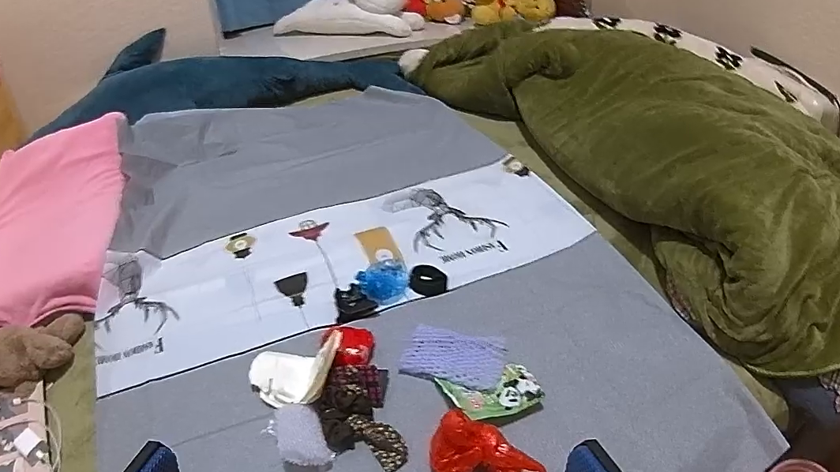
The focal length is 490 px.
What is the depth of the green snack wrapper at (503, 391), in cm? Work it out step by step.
Real size ≈ 11.6 cm
Opposite edges: (452, 402), (539, 384)
Size in the image = √((539 - 452)² + (402 - 384)²) = 89 px
Depth = focal length · real size / size in the image = 490 · 11.6 / 89 = 63.9 cm
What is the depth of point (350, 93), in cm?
135.4
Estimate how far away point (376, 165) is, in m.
1.061
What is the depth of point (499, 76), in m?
1.119
